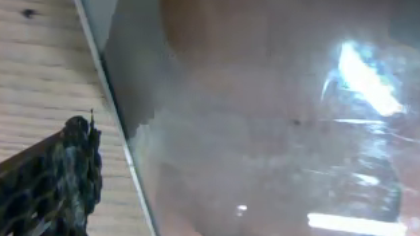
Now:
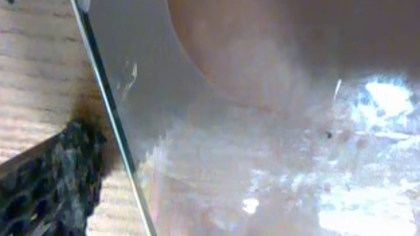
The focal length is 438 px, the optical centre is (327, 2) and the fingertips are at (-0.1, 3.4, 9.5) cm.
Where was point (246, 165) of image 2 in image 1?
[229, 151]
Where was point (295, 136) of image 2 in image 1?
[269, 125]
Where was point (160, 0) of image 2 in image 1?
[154, 14]
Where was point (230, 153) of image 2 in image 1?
[215, 142]
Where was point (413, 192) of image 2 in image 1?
[370, 169]
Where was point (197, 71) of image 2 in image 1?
[187, 73]
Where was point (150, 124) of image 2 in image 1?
[148, 117]
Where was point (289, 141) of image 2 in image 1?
[264, 130]
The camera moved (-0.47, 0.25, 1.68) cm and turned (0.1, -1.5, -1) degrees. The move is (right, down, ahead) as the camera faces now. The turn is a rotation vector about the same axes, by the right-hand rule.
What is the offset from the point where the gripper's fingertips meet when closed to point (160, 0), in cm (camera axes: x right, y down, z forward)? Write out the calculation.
Match in image 1: (154, 14)
Lens distortion: small
With the camera's turn undone = (154, 14) rotated by (-0.1, 1.5, 1) degrees = (167, 12)
Parallax in y = 12 - 0 = 12 px
Pixels from centre = 12 - 2 = 10 px
Depth = (focal length * move down - pixels from centre * move ahead) / parallax = (438 * 0.25 - 10 * 1.68) / 12 = (109.5 - 16.8) / 12 = 92.7 / 12 = 7.7 cm
Right of the camera = (x - centre x) * depth / focal length = (160 - 327) * 7.7 / 438 = -2.9 cm
Down from the camera = (y - centre y) * depth / focal length = (0 - 2) * 7.7 / 438 = 0.0 cm
Offset = (right, down, depth) - fingertips = (-2.9, 0.0, 7.7) - (-0.1, 3.4, 9.5) = (-2.8, -3.4, -1.8) cm
Would the fingertips close on that exact spot? no
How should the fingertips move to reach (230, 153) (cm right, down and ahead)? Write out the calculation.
Match in image 1: (215, 142)
Lens distortion: small
With the camera's turn undone = (215, 142) rotated by (-0.1, 1.5, 1) degrees = (225, 140)
Parallax in y = 140 - 153 = -13 px
Pixels from centre = 140 - 2 = 138 px
Depth = (focal length * move down - pixels from centre * move ahead) / parallax = (438 * 0.25 - 138 * 1.68) / (-13) = (109.5 - 231.84) / (-13) = -122.34 / (-13) = 9.4 cm
Right of the camera = (x - centre x) * depth / focal length = (230 - 327) * 9.4 / 438 = -2.1 cm
Down from the camera = (y - centre y) * depth / focal length = (153 - 2) * 9.4 / 438 = 3.2 cm
Offset = (right, down, depth) - fingertips = (-2.1, 3.2, 9.4) - (-0.1, 3.4, 9.5) = (-2.0, -0.2, -0.1) cm
Would the fingertips close on that exact spot? yes
